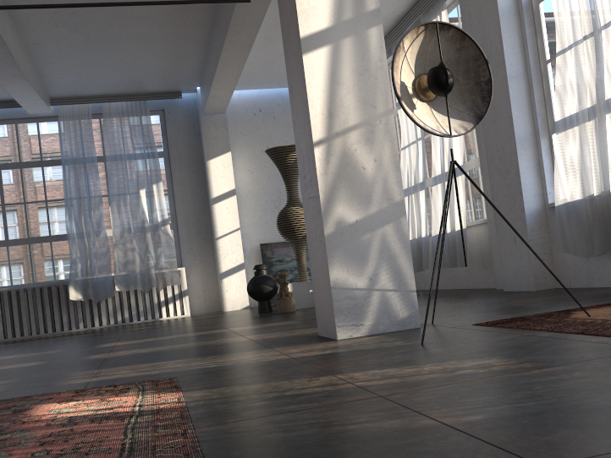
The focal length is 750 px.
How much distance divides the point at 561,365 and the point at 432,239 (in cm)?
752

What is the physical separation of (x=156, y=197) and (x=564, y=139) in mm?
8104

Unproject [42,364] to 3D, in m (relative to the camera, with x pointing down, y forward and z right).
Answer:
(1.09, 6.11, -2.09)

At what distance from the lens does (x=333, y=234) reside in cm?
495

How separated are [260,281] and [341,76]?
5.80 meters

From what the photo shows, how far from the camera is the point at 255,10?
851 centimetres

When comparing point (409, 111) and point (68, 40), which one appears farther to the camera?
point (68, 40)

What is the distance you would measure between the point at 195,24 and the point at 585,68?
547 cm

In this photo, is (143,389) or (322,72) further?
(322,72)

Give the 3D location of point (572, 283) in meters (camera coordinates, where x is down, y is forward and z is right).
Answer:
(0.54, 7.20, 2.62)

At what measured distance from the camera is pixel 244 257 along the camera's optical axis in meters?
13.8

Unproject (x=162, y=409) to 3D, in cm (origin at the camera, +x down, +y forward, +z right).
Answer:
(69, 288, -54)

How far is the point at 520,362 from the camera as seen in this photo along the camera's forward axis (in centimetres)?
288

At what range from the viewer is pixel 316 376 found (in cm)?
326

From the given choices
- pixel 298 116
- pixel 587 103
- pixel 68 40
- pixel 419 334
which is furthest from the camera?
pixel 68 40

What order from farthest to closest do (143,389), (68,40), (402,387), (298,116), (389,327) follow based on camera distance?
1. (68,40)
2. (298,116)
3. (389,327)
4. (143,389)
5. (402,387)

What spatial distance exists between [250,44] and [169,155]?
4444mm

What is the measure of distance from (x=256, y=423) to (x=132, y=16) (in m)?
8.29

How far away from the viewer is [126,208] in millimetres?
13142

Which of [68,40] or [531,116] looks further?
[68,40]

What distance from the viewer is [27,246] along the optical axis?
1304 centimetres

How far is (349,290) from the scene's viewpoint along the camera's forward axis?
16.2 feet

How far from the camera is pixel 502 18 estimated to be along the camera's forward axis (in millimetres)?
7655
